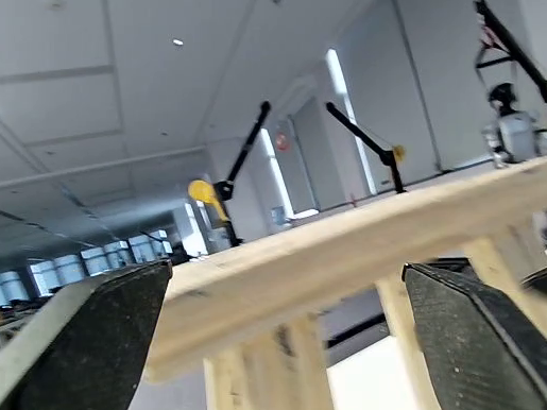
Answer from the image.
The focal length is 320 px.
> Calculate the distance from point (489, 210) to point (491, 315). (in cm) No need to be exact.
15 cm
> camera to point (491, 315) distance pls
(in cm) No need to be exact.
6 cm
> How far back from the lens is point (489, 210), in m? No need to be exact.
0.18 m
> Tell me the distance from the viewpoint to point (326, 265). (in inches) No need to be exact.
5 in
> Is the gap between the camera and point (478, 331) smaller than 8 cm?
yep
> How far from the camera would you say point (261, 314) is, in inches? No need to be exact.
5 in
